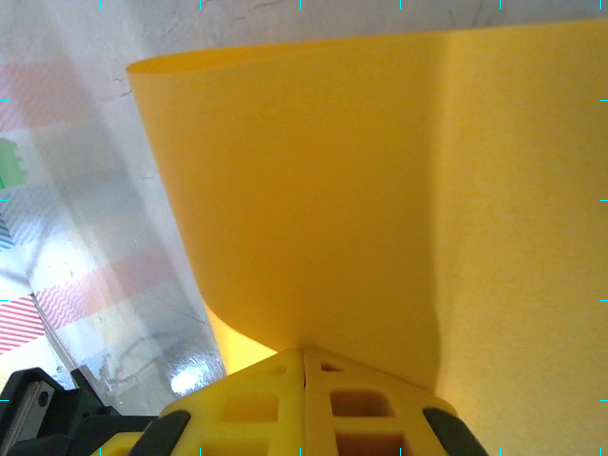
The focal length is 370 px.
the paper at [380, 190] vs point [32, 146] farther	Point [32, 146]
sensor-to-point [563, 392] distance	5 cm
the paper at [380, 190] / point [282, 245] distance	3 cm
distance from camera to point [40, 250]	36 cm
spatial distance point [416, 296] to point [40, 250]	40 cm
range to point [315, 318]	8 cm
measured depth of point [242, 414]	7 cm
